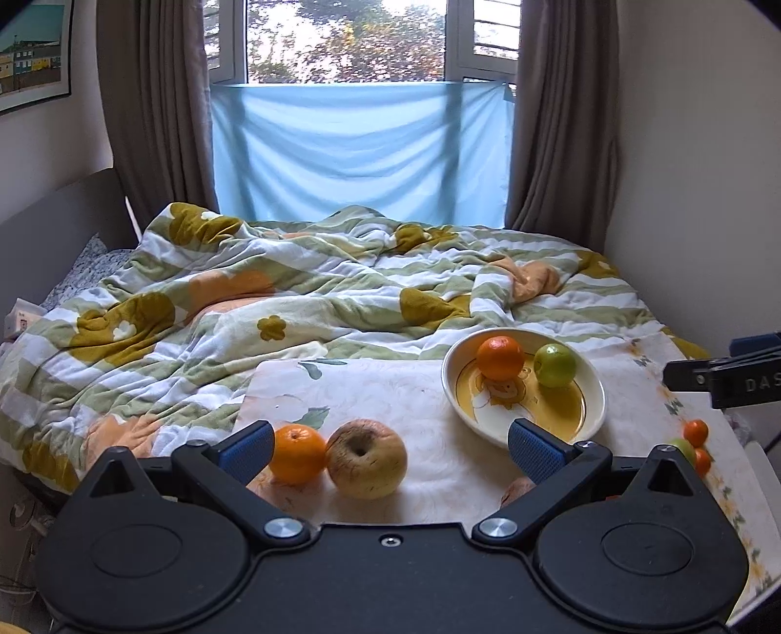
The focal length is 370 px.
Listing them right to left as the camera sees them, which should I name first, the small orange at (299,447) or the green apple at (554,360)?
The green apple
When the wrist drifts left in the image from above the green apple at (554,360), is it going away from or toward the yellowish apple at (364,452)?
Toward
